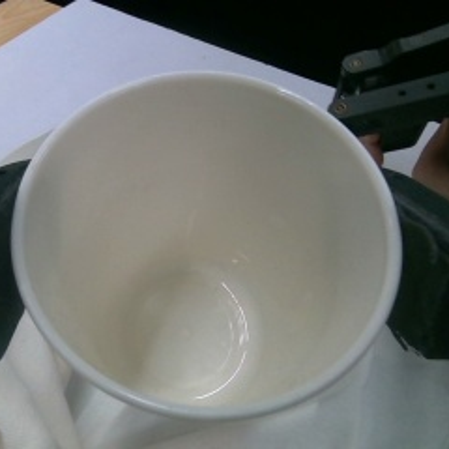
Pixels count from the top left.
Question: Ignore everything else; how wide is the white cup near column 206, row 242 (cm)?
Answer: Somewhere near 7.8 cm.

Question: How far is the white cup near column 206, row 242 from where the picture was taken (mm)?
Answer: Somewhere near 148 mm.

